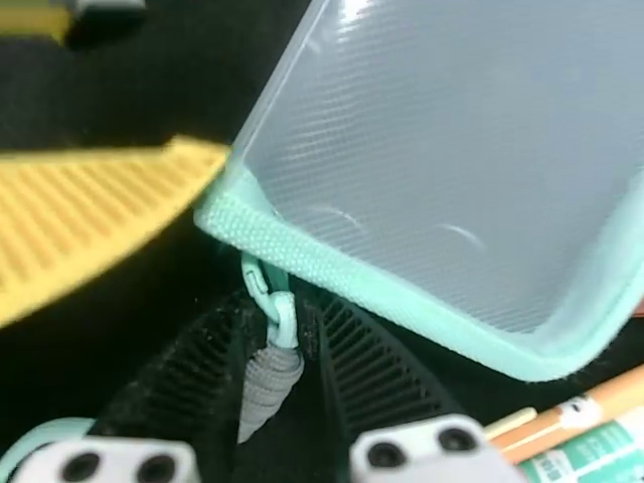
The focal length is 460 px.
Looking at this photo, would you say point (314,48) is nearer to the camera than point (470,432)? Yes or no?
No
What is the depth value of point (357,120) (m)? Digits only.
0.14
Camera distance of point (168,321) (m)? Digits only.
0.14
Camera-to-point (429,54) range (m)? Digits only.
0.14
